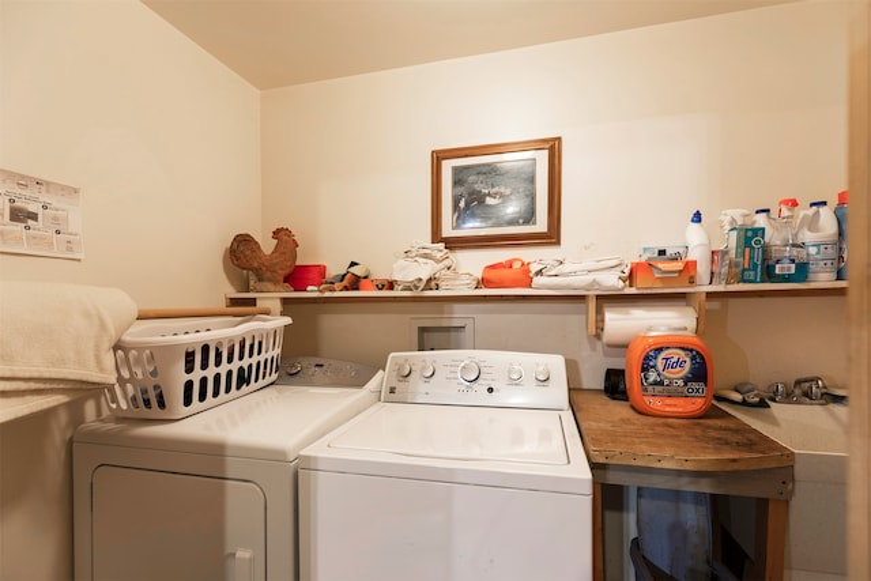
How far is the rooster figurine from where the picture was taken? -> roughly 1.76 m
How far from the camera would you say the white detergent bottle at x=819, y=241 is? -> roughly 1.36 m
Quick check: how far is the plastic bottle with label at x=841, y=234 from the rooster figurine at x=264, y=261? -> roughly 1.98 m
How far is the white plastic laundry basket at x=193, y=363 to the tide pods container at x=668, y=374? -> roughly 1.36 m
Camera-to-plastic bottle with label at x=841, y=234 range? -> roughly 1.36 m
